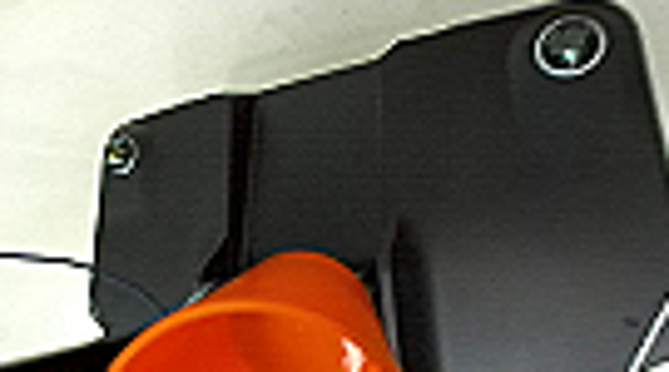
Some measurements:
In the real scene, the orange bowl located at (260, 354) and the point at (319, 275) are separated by 1.5 in, point to point.
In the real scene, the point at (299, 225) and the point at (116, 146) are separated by 11.4 in, point to point.
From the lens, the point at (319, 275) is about 6.1 in away.
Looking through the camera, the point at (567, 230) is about 14.9 in away.
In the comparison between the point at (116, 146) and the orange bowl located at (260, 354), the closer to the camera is the orange bowl located at (260, 354).
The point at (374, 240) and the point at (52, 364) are 11.6 in apart.
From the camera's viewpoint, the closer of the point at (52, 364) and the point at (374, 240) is the point at (52, 364).
